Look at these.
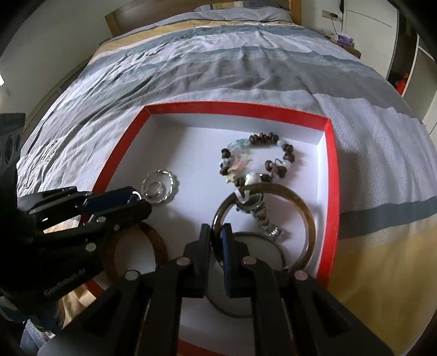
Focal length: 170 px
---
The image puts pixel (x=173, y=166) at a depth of 169 mm.
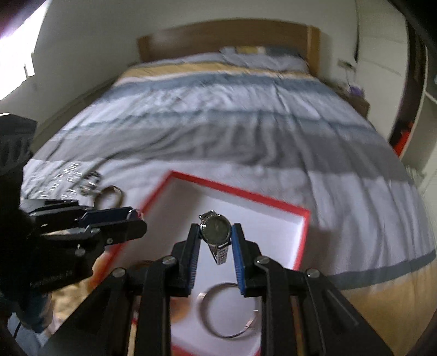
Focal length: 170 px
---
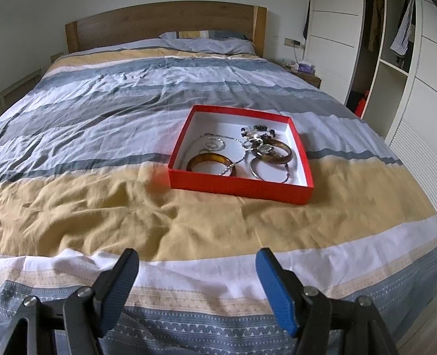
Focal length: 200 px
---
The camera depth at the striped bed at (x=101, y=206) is 239 mm.
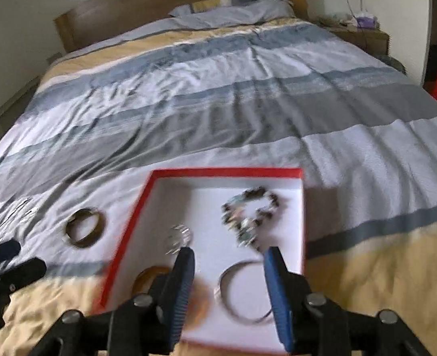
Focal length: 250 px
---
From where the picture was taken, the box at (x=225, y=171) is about 316 mm away.
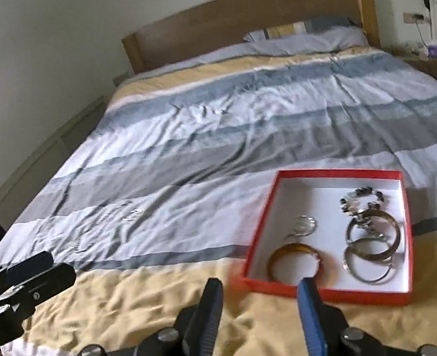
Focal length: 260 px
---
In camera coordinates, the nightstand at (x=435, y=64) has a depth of 1143 mm.
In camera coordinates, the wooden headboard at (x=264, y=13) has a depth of 1530 mm.
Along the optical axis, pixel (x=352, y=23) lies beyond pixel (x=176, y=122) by 430 mm.
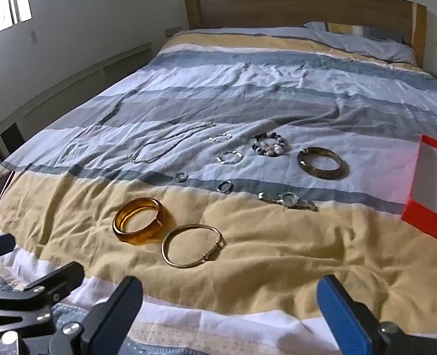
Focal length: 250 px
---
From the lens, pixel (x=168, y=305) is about 205 mm away.
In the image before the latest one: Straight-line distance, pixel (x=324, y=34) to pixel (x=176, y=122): 1095 mm.
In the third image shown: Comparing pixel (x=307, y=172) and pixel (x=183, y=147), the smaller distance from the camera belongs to pixel (x=307, y=172).
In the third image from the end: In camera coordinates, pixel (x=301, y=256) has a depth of 219 mm.
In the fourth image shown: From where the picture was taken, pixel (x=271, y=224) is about 281 mm away.
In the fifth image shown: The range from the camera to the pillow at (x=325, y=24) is 1392 mm.
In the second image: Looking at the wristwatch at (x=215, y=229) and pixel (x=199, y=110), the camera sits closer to the wristwatch at (x=215, y=229).
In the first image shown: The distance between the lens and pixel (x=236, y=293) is 65 mm.
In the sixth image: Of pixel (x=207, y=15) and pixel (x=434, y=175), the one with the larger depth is pixel (x=207, y=15).
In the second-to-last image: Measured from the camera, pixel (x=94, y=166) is 893 mm away.
